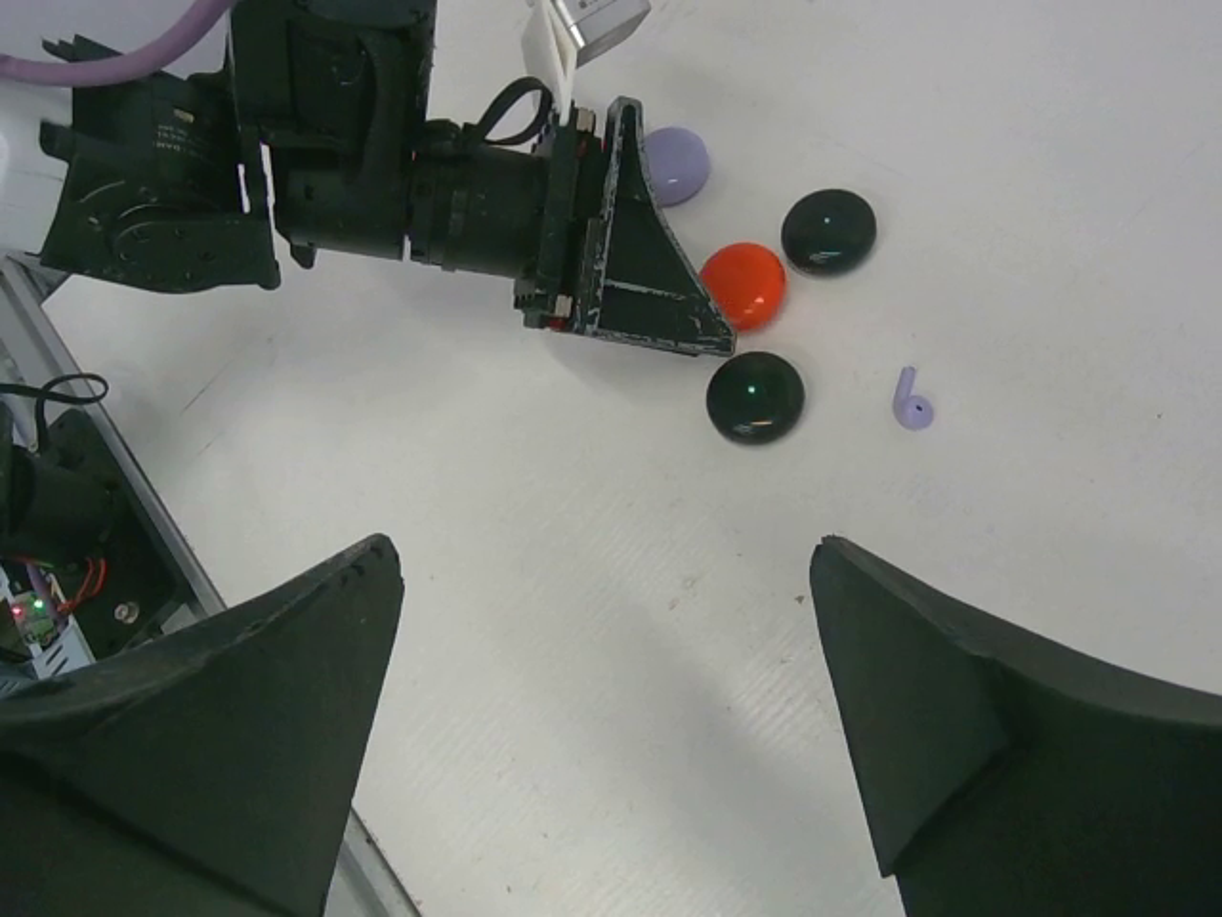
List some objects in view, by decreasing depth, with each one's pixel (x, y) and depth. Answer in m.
black round stone: [829, 232], 0.387 m
black round stone: [757, 398], 0.366 m
small purple plastic piece: [915, 413], 0.352 m

